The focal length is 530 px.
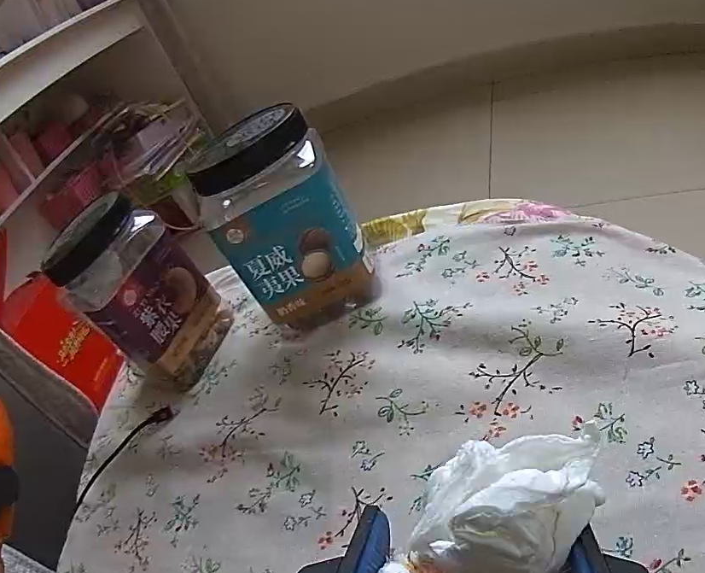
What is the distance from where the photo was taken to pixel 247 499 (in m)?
0.32

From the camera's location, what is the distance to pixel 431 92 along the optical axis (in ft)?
4.99

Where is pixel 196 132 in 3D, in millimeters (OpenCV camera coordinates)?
(-489, -478, 1527)

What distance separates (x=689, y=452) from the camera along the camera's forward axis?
0.21 m

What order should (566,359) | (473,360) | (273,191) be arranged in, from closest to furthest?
(566,359) < (473,360) < (273,191)

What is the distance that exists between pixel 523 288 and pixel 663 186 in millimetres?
625

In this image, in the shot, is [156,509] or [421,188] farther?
[421,188]

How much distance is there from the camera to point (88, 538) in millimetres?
368

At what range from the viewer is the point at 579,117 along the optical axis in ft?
3.56

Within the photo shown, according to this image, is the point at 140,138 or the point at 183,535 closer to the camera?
the point at 183,535

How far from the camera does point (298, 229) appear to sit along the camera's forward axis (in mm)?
369

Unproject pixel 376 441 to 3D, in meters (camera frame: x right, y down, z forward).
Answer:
(0.014, 0.094, 0.312)

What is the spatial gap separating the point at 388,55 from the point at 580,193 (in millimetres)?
851

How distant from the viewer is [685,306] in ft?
0.96

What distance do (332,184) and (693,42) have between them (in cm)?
138.9

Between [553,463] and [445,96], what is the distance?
1.55 meters

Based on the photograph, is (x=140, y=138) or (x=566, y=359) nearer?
(x=566, y=359)

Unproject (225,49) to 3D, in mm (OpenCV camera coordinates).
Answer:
(-422, -742, 1496)

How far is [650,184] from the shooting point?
808mm

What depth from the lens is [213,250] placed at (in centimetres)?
140.4

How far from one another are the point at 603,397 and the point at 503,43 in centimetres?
137.5

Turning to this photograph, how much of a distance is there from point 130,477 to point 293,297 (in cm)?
20.7

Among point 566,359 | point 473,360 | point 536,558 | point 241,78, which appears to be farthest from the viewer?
point 241,78
